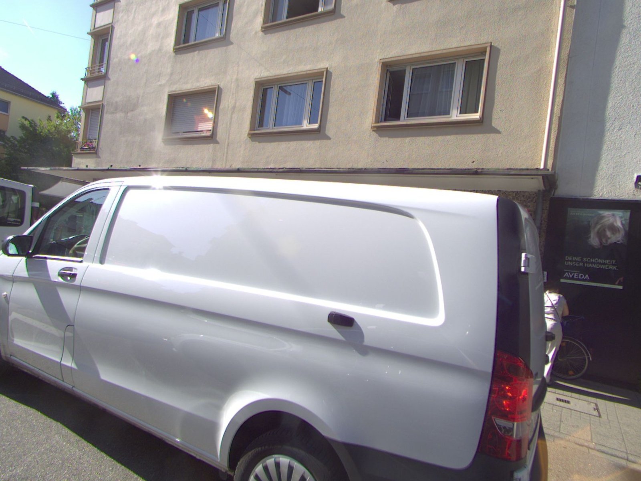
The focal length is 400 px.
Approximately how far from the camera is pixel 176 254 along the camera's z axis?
7.99ft

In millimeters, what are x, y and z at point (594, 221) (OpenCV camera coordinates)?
(4439, -300, 6244)

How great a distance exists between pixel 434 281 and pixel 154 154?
42.7 feet

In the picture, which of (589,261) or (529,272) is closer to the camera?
(529,272)

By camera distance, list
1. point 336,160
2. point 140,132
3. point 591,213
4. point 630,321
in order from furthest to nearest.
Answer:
point 140,132
point 336,160
point 591,213
point 630,321

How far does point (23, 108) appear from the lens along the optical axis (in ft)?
134

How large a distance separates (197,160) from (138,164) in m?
2.87

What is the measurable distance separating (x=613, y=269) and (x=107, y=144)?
1530 cm

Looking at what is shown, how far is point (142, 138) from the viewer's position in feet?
43.8

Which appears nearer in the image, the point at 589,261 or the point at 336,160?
the point at 589,261

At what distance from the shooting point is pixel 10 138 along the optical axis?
40.2 metres

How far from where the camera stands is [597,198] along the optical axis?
627 cm

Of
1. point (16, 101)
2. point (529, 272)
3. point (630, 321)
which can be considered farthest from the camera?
point (16, 101)

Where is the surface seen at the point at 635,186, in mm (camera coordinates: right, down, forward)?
(4914, -802, 6009)

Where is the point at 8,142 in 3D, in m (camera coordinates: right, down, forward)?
(-27.96, -8.38, 36.75)

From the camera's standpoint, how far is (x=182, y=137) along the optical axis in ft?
39.9

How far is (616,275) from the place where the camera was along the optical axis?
19.7 feet

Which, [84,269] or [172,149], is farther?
[172,149]

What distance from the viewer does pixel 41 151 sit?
120ft

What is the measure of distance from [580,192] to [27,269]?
24.4ft

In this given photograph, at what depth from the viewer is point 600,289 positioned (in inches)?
240

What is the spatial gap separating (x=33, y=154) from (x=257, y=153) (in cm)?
3535

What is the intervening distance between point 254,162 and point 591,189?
7555 millimetres
